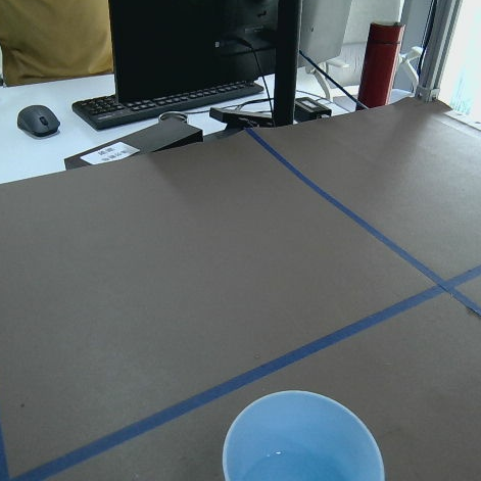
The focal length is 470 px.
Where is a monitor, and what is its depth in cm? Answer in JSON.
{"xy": [202, 43], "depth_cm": 75.7}
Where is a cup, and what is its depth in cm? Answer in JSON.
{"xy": [303, 445], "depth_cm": 27.3}
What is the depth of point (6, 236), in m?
0.50
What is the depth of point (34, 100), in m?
1.08
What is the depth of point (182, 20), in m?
0.72
